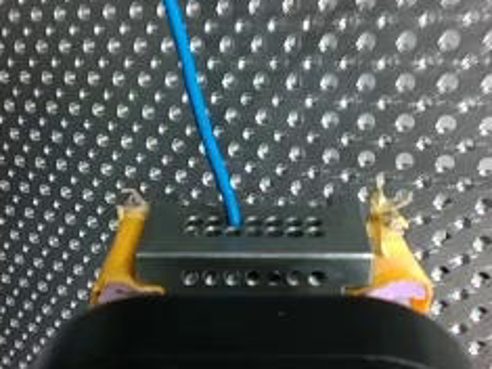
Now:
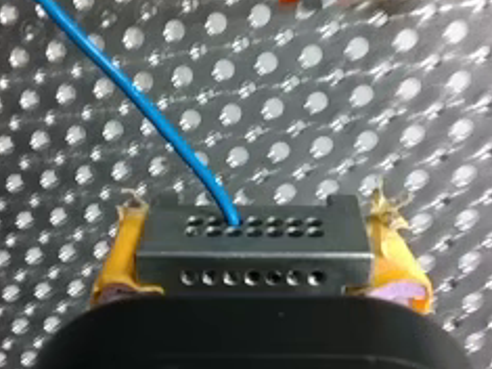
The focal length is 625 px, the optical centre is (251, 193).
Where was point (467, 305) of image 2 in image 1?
out of view
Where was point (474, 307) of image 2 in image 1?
out of view
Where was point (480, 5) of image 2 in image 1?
out of view
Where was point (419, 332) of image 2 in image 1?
on the gripper
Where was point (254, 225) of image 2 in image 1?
on the gripper
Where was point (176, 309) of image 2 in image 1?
on the gripper
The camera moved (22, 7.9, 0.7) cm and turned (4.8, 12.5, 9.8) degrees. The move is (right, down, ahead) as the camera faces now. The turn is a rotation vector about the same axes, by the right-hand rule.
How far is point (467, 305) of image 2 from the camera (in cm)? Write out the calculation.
Same point in image 1: out of view, so can't triangulate
Depth by eye ≈ 29.4 cm
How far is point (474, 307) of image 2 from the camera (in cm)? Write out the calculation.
Same point in image 1: out of view, so can't triangulate
Depth by eye ≈ 29.4 cm
